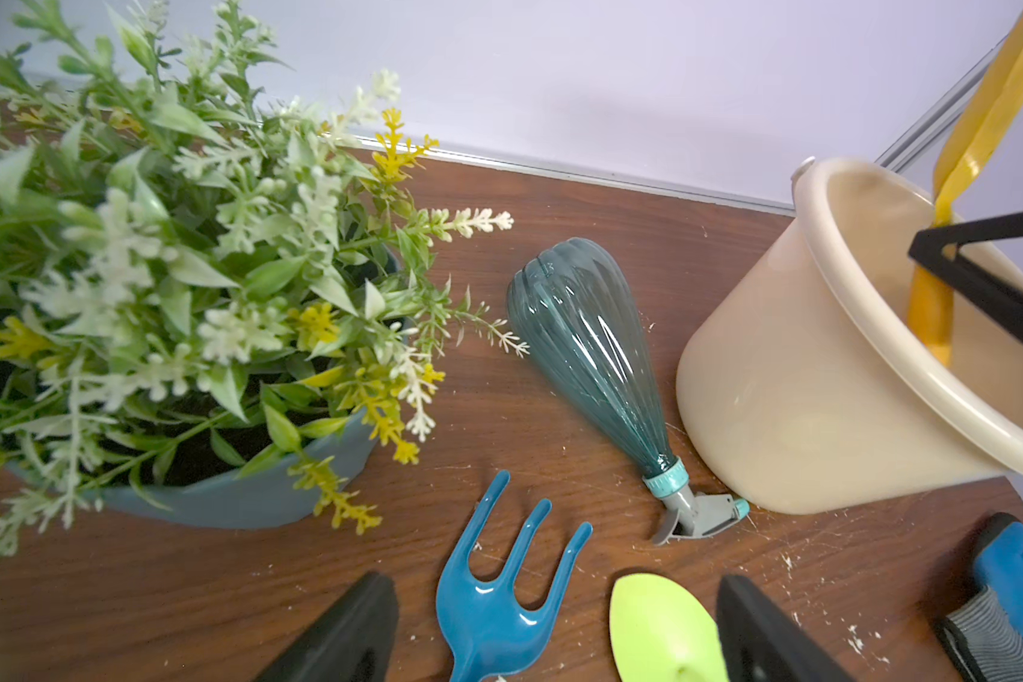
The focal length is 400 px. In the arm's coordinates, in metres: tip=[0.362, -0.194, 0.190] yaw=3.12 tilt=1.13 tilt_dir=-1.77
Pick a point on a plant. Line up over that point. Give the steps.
Plant: pixel (195, 299)
Spot straight below the gripper: (442, 625)
Offset right in the picture ≈ -0.091 m
Offset up in the picture ≈ 0.049 m
Picture right, in the arm's axes = (cos(yaw), sin(yaw)) = (cos(3.12), sin(3.12)) = (-1.000, 0.022)
Picture up, in the arm's axes = (-sin(yaw), cos(yaw)) = (-0.022, -1.000)
Move = offset right × picture right + offset up × picture up = -0.091 × (-1.000, 0.022) + 0.049 × (-0.022, -1.000) = (0.090, -0.051) m
Goal = tip + move = (0.362, -0.194) + (0.090, -0.051) = (0.452, -0.245) m
Distance to move = √(0.090² + (-0.051)²) = 0.103 m
Lined up to begin with (within 0.02 m)? 0.103 ≥ 0.02, so no
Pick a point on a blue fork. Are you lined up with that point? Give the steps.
Blue fork: pixel (496, 632)
Spot straight below the gripper: (442, 625)
Offset right in the picture ≈ 0.030 m
Offset up in the picture ≈ -0.002 m
Picture right, in the arm's axes = (cos(yaw), sin(yaw)) = (cos(3.12), sin(3.12)) = (-1.000, 0.022)
Picture up, in the arm's axes = (-sin(yaw), cos(yaw)) = (-0.022, -1.000)
Move = offset right × picture right + offset up × picture up = 0.030 × (-1.000, 0.022) + (-0.002) × (-0.022, -1.000) = (-0.030, 0.003) m
Goal = tip + move = (0.362, -0.194) + (-0.030, 0.003) = (0.332, -0.191) m
Distance to move = √((-0.030)² + 0.003²) = 0.030 m
Lined up (within 0.02 m)? 0.030 ≥ 0.02, so no
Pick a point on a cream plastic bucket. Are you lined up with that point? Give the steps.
Cream plastic bucket: pixel (825, 412)
Spot straight below the gripper: (442, 625)
Offset right in the picture ≈ 0.179 m
Offset up in the picture ≈ 0.091 m
Picture right, in the arm's axes = (cos(yaw), sin(yaw)) = (cos(3.12), sin(3.12)) = (-1.000, 0.022)
Picture up, in the arm's axes = (-sin(yaw), cos(yaw)) = (-0.022, -1.000)
Move = offset right × picture right + offset up × picture up = 0.179 × (-1.000, 0.022) + 0.091 × (-0.022, -1.000) = (-0.181, -0.087) m
Goal = tip + move = (0.362, -0.194) + (-0.181, -0.087) = (0.181, -0.281) m
Distance to move = √((-0.181)² + (-0.087)²) = 0.201 m
Lined up (within 0.02 m)? 0.201 ≥ 0.02, so no
